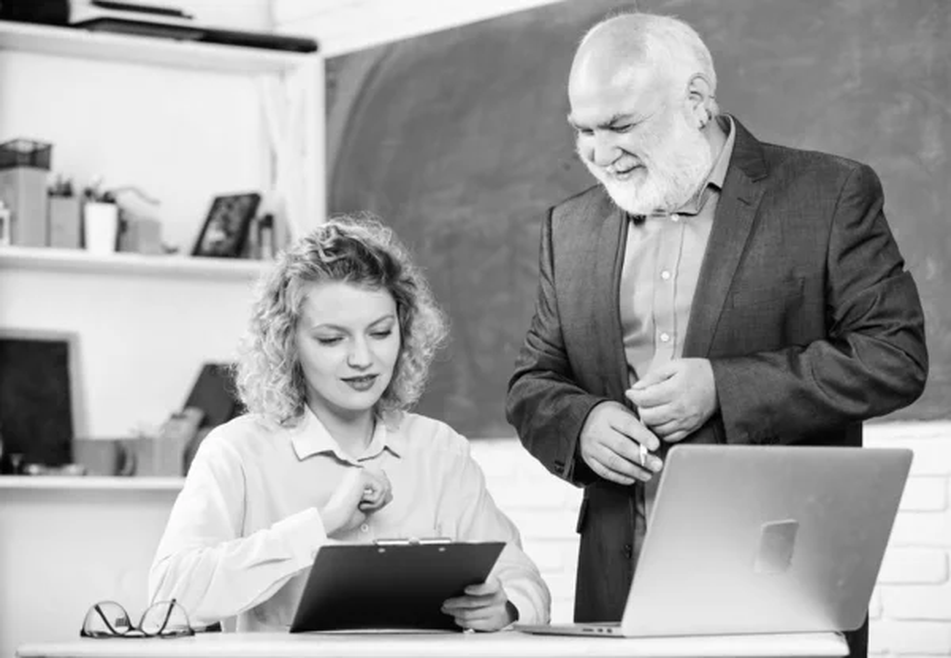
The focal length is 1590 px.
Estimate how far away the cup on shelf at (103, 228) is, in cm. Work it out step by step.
Opposite edges: (101, 202), (101, 254)
Actual span ≈ 13.7 cm
Span in the image = 254 − 202 = 52 px
Depth = focal length × actual span / span in the image = 1590 × 13.7 / 52 = 418.9 cm
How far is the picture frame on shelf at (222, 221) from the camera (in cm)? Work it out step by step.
Opposite edges: (192, 255), (260, 195)
Actual span ≈ 25.4 cm
Span in the image = √((260 − 192)² + (255 − 195)²) = 91 px
Depth = focal length × actual span / span in the image = 1590 × 25.4 / 91 = 443.8 cm
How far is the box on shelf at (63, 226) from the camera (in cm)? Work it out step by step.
Opposite edges: (64, 197), (64, 248)
Actual span ≈ 13.6 cm
Span in the image = 248 − 197 = 51 px
Depth = focal length × actual span / span in the image = 1590 × 13.6 / 51 = 424.0 cm
